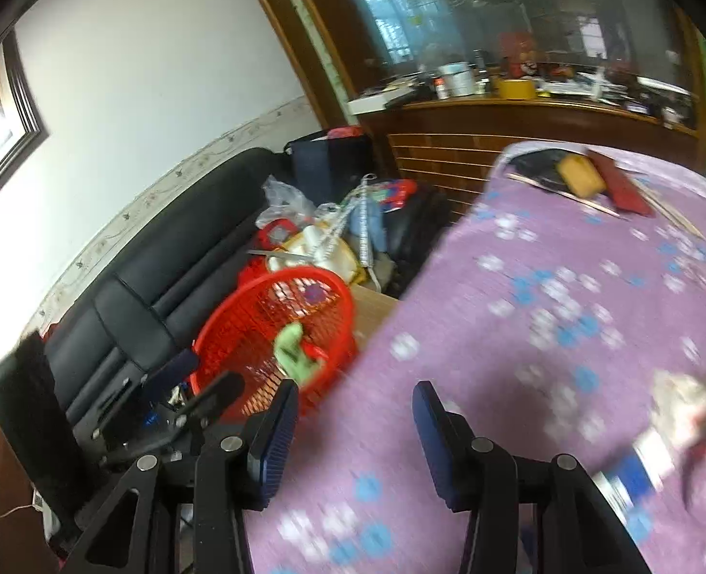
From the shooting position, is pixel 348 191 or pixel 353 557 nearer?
pixel 353 557

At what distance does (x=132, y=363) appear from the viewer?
2.756 feet

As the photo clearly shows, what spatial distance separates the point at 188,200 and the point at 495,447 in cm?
124.4

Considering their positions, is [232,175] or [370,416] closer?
[370,416]

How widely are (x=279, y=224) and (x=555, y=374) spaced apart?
96.2cm

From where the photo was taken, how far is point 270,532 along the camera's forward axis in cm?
16.7

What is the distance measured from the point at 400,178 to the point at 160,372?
46.13 inches

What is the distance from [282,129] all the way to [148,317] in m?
1.10

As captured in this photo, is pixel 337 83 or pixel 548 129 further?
pixel 337 83

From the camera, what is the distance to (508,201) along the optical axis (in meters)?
0.38

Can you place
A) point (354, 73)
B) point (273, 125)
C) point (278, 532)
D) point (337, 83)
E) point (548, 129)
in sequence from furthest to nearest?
point (273, 125) > point (337, 83) > point (354, 73) > point (548, 129) > point (278, 532)

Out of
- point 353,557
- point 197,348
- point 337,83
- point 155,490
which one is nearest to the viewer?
point 155,490

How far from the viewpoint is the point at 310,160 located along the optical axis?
104.4cm

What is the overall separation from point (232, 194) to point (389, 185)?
61.7cm

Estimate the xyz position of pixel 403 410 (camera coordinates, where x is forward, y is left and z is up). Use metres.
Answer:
(0.224, -0.041, -0.100)

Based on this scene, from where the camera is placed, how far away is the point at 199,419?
5.14 inches

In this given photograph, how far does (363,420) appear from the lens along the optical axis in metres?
0.23

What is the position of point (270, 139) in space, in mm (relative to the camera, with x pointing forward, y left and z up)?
(1334, 417, 756)

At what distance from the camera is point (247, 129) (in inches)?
48.79

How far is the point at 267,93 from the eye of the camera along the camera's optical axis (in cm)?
123.9

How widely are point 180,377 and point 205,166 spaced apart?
4.186 ft

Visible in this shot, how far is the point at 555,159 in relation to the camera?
354 millimetres

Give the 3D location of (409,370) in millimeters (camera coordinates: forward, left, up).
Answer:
(249, -49, -73)
